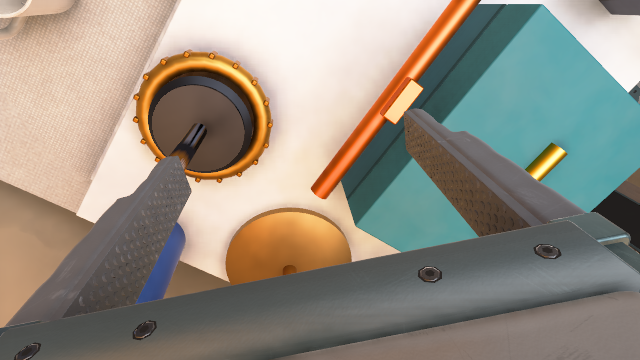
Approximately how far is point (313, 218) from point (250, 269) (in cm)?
11.5

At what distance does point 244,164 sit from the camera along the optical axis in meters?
0.41

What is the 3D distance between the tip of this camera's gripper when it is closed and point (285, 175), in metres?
0.26

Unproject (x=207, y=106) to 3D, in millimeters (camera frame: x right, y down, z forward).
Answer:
(-110, -72, 350)

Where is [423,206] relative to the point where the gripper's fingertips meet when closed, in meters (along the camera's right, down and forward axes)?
(0.115, 0.042, 0.140)

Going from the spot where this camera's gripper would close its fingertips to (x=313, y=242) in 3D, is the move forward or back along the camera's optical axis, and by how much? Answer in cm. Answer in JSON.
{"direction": "forward", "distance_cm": 27.9}

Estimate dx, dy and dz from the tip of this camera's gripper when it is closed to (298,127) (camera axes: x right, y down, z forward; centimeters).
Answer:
(-1.2, -4.8, 22.8)

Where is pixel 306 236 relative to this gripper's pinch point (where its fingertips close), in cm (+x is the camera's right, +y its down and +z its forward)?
(-0.4, 9.2, 27.4)

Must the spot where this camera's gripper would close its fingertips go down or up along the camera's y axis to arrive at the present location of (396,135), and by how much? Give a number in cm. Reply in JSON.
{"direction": "up", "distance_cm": 3.0}

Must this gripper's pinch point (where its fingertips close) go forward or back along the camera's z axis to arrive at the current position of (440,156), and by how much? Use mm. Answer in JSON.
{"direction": "back", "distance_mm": 52}

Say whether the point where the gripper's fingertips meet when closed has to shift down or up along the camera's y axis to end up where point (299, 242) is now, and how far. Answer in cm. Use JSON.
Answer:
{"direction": "down", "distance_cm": 10.1}

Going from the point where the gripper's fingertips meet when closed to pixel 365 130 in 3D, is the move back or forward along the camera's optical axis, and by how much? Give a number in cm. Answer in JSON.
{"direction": "forward", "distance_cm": 12.2}

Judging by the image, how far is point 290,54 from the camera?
1.304 ft

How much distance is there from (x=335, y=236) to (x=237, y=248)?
0.14 metres

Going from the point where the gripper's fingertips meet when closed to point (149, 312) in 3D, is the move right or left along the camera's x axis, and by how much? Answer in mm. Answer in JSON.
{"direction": "left", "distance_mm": 22}

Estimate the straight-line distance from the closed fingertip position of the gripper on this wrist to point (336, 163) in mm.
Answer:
140

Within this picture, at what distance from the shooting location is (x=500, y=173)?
122mm

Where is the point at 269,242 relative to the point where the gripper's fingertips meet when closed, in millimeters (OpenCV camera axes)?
(-53, 100, 272)

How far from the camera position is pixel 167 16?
17.36 inches

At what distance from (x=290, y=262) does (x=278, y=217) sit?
71 millimetres
